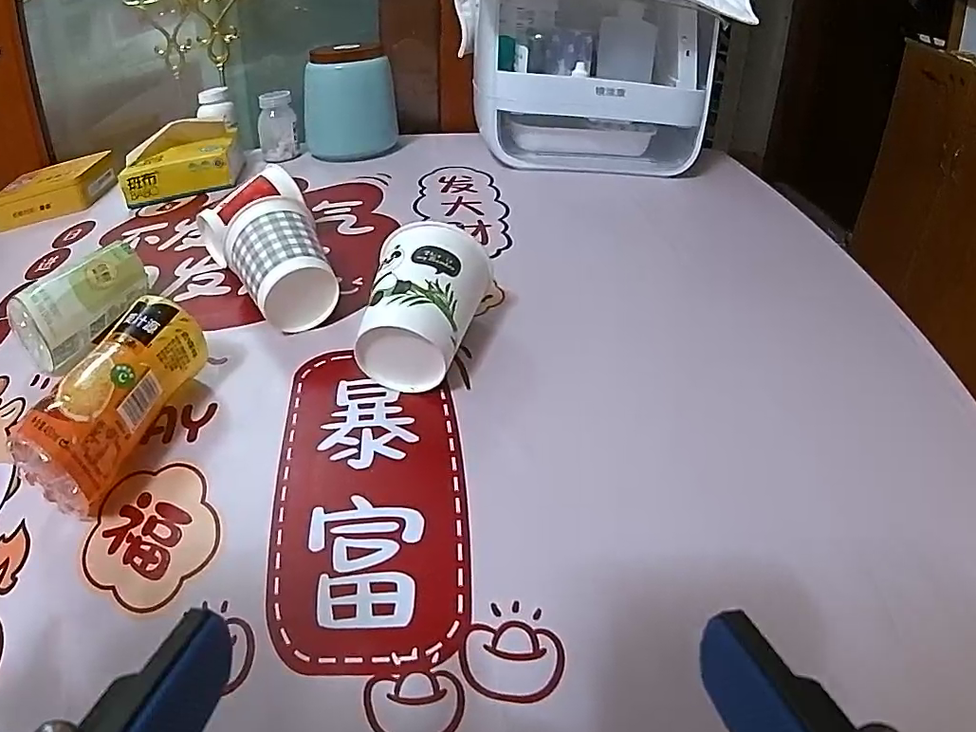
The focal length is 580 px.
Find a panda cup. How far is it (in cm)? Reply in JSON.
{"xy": [422, 308], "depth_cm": 30.2}
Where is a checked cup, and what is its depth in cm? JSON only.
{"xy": [280, 261], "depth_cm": 34.0}
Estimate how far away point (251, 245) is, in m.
0.35
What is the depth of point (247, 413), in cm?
32.3
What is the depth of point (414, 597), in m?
0.25
